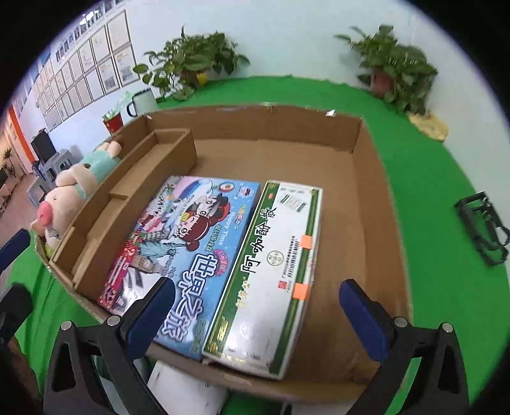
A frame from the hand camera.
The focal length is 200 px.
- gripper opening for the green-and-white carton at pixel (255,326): 6.2 cm
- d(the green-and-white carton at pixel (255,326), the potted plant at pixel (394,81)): 87.3 cm
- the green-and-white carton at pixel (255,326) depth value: 12.3 cm
